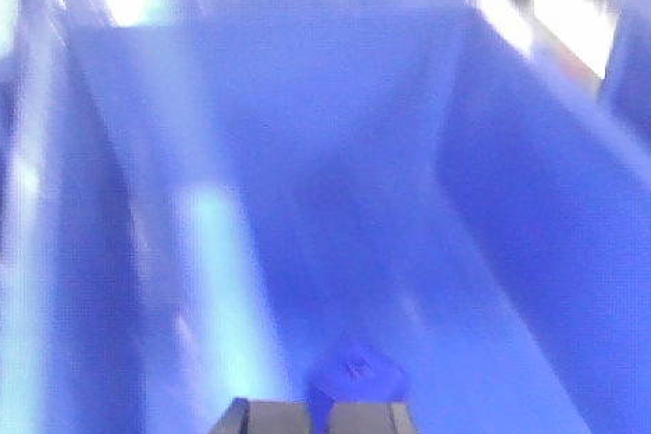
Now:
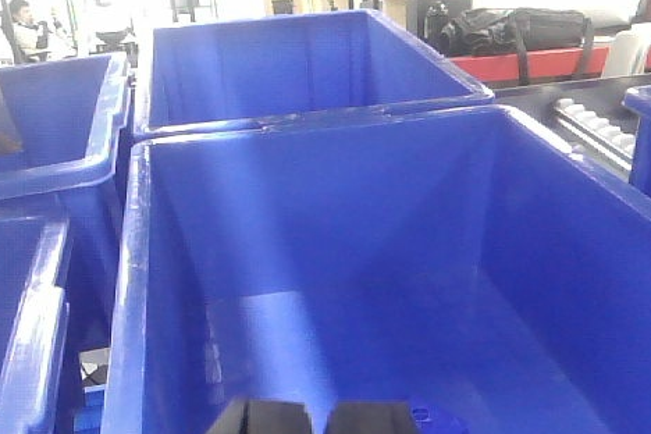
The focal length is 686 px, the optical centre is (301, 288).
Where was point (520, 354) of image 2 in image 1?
[469, 279]
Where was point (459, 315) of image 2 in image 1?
[409, 231]
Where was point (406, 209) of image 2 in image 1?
[361, 111]
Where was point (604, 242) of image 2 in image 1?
[572, 175]
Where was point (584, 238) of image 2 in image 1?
[551, 167]
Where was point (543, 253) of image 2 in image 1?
[503, 175]
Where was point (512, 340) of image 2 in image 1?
[461, 263]
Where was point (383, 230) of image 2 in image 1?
[333, 133]
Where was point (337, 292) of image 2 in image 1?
[280, 199]
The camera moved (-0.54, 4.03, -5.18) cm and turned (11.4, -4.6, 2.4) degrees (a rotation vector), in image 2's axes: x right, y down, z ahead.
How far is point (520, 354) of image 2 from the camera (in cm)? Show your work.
In image 1: (469, 279)
Lens distortion: small
Corrected for the turn = (469, 279) rotated by (-11.4, 4.6, -2.4) degrees = (535, 410)
Parallax in y = 410 − 354 = 56 px
Pixels from centre = 410 − 288 = 122 px
Depth = (focal length × move down − pixels from centre × move ahead) ÷ parallax = (686 × 4.03 − 122 × (-5.18)) ÷ 56 = (2764.58 − (-631.96)) ÷ 56 = 3396.54 ÷ 56 = 60.7 cm
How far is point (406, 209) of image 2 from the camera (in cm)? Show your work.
In image 1: (361, 111)
Lens distortion: small
Corrected for the turn = (361, 111) rotated by (-11.4, 4.6, -2.4) degrees = (410, 247)
Parallax in y = 247 − 209 = 38 px
Pixels from centre = 247 − 288 = -41 px
Depth = (focal length × move down − pixels from centre × move ahead) ÷ parallax = (686 × 4.03 − (-41) × (-5.18)) ÷ 38 = (2764.58 − 212.38) ÷ 38 = 2552.2 ÷ 38 = 67.2 cm
